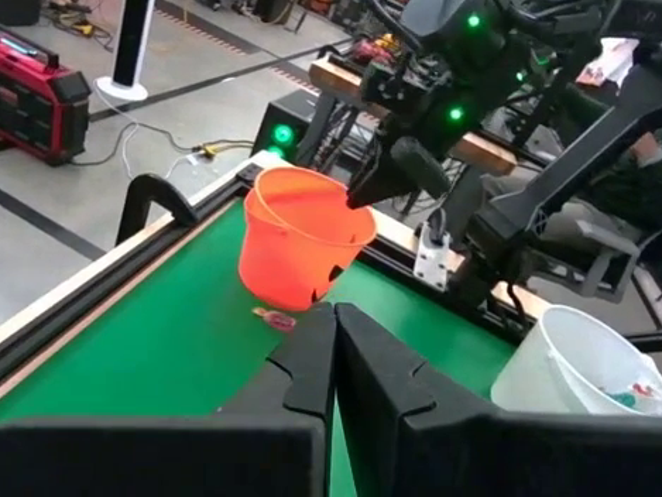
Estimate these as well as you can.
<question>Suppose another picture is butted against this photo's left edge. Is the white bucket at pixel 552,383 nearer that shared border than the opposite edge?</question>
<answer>no</answer>
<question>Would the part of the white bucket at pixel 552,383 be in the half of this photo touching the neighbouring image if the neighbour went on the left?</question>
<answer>no</answer>
